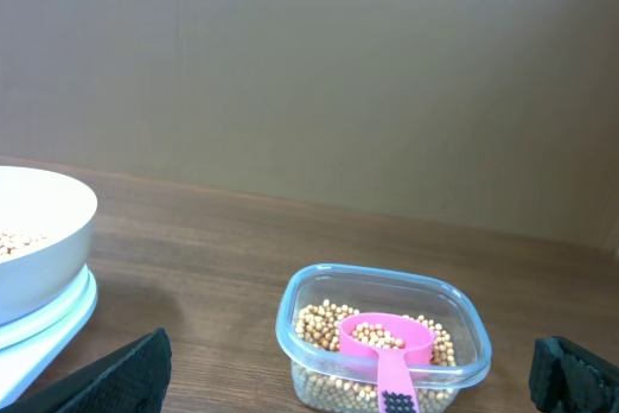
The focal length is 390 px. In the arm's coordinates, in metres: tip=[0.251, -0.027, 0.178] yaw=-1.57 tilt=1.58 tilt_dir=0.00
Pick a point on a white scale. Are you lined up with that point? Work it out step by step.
White scale: pixel (23, 343)
Where the gripper would land if lowered vertically: below the picture
Error right in the picture ~ -0.210 m
Error up in the picture ~ 0.133 m
Picture right, in the arm's axes = (cos(yaw), sin(yaw)) = (cos(-1.57), sin(-1.57)) = (0.001, -1.000)
Picture up, in the arm's axes = (-sin(yaw), cos(yaw)) = (1.000, 0.001)
Move = error right * picture right + error up * picture up = -0.210 * (0.001, -1.000) + 0.133 * (1.000, 0.001) = (0.133, 0.210) m
Goal = tip + move = (0.251, -0.027) + (0.133, 0.210) = (0.384, 0.183) m
Length of the move = sqrt(0.133**2 + 0.210**2) = 0.249 m
Lined up (within 0.02 m)? 0.249 >= 0.02, so no
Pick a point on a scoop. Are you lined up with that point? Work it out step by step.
Scoop: pixel (397, 396)
Where the gripper would land if lowered vertically: below the picture
Error right in the picture ~ 0.041 m
Error up in the picture ~ 0.077 m
Picture right, in the arm's axes = (cos(yaw), sin(yaw)) = (cos(-1.57), sin(-1.57)) = (0.001, -1.000)
Picture up, in the arm's axes = (-sin(yaw), cos(yaw)) = (1.000, 0.001)
Move = error right * picture right + error up * picture up = 0.041 * (0.001, -1.000) + 0.077 * (1.000, 0.001) = (0.077, -0.041) m
Goal = tip + move = (0.251, -0.027) + (0.077, -0.041) = (0.328, -0.068) m
Length of the move = sqrt(0.077**2 + (-0.041)**2) = 0.087 m
Lined up (within 0.02 m)? 0.087 >= 0.02, so no
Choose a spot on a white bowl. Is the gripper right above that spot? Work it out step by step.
White bowl: pixel (38, 201)
Where the gripper would land if lowered vertically: below the picture
Error right in the picture ~ -0.272 m
Error up in the picture ~ 0.239 m
Picture right, in the arm's axes = (cos(yaw), sin(yaw)) = (cos(-1.57), sin(-1.57)) = (0.001, -1.000)
Picture up, in the arm's axes = (-sin(yaw), cos(yaw)) = (1.000, 0.001)
Move = error right * picture right + error up * picture up = -0.272 * (0.001, -1.000) + 0.239 * (1.000, 0.001) = (0.239, 0.272) m
Goal = tip + move = (0.251, -0.027) + (0.239, 0.272) = (0.490, 0.245) m
Length of the move = sqrt(0.239**2 + 0.272**2) = 0.362 m
Lined up (within 0.02 m)? 0.362 >= 0.02, so no
